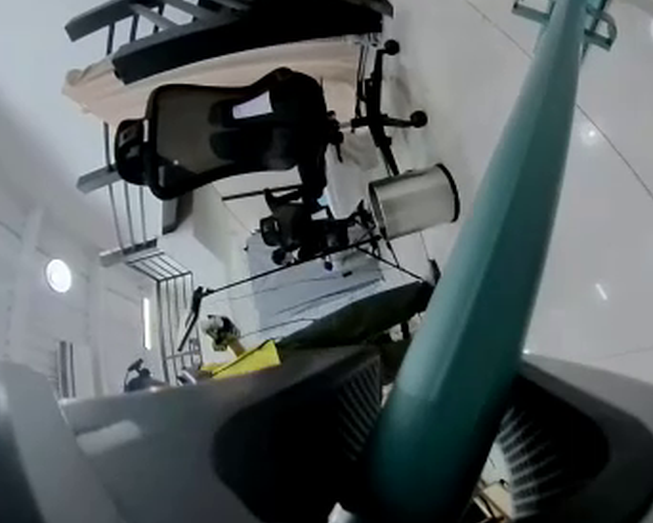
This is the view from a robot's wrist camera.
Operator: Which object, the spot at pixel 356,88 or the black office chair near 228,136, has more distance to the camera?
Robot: the spot at pixel 356,88
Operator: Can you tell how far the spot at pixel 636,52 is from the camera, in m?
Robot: 0.174 m
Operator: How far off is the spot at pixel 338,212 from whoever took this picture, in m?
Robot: 1.871 m
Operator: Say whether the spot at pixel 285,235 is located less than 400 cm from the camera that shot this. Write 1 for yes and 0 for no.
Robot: 1
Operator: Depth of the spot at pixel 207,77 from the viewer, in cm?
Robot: 128.9 cm
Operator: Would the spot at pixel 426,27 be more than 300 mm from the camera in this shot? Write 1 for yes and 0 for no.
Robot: 1
